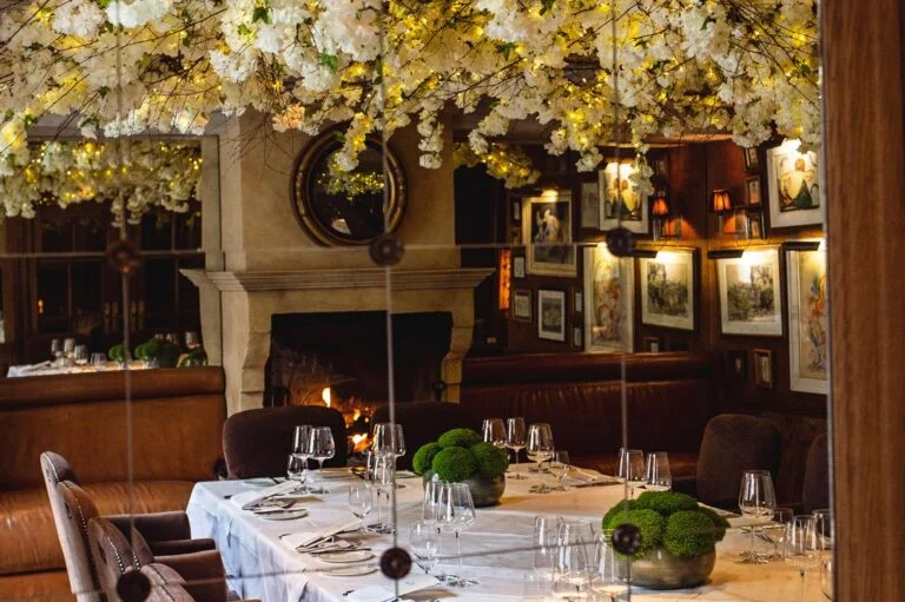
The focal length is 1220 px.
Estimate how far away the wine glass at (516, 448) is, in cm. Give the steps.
Opposite edges: (516, 416), (518, 477)
True size ≈ 21.6 cm
Size in pixels = sqrt((518 - 516)^2 + (477 - 416)^2) = 61 px
Depth = focal length * true size / size in pixels = 1220 * 21.6 / 61 = 432.0 cm
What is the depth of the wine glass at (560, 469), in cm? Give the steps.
Opposite edges: (561, 450), (557, 489)
True size ≈ 14.3 cm
Size in pixels = sqrt((561 - 557)^2 + (489 - 450)^2) = 39 px
Depth = focal length * true size / size in pixels = 1220 * 14.3 / 39 = 447.3 cm
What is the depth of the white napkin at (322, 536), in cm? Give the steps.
Opposite edges: (283, 544), (362, 524)
True size ≈ 23.2 cm
Size in pixels = sqrt((362 - 283)^2 + (544 - 524)^2) = 81 px
Depth = focal length * true size / size in pixels = 1220 * 23.2 / 81 = 349.4 cm
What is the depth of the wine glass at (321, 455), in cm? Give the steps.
Opposite edges: (322, 426), (321, 493)
True size ≈ 22.8 cm
Size in pixels = sqrt((322 - 321)^2 + (493 - 426)^2) = 67 px
Depth = focal length * true size / size in pixels = 1220 * 22.8 / 67 = 415.2 cm
